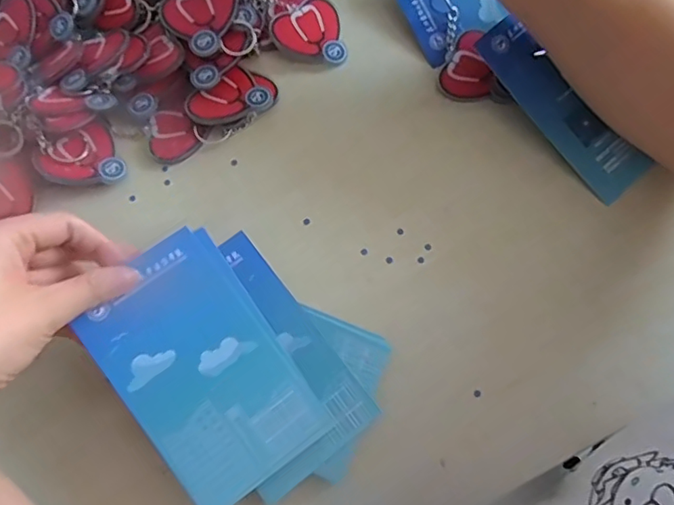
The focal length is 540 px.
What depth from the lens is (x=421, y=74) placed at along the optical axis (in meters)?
0.374

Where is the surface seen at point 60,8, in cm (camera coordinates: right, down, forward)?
(-19.2, -17.0, 36.0)

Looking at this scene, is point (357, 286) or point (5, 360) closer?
point (5, 360)

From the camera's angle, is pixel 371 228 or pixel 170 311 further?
pixel 371 228

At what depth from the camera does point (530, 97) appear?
13.78 inches

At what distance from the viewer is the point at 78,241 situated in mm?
272

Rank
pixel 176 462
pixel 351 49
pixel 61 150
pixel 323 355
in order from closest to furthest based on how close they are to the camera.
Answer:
pixel 176 462
pixel 323 355
pixel 61 150
pixel 351 49

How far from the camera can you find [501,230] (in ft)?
1.141

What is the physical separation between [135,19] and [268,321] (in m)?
0.237

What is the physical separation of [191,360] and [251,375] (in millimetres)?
34

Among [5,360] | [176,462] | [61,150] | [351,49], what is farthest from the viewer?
[351,49]

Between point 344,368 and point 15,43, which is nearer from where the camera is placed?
point 344,368

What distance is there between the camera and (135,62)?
34.8 centimetres

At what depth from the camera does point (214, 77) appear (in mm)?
352

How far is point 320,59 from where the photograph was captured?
1.228ft

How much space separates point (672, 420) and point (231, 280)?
23.3 cm

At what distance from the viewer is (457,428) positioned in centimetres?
31.0

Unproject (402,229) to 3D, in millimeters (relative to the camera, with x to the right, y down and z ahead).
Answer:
(41, -15, 343)

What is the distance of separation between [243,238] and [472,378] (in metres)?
0.158

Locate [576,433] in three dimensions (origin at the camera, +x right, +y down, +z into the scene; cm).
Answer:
(13.5, 10.2, 31.2)

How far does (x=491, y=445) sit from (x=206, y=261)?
19.2 cm

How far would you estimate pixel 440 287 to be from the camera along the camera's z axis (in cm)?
33.5

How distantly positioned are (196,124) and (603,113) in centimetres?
25.6
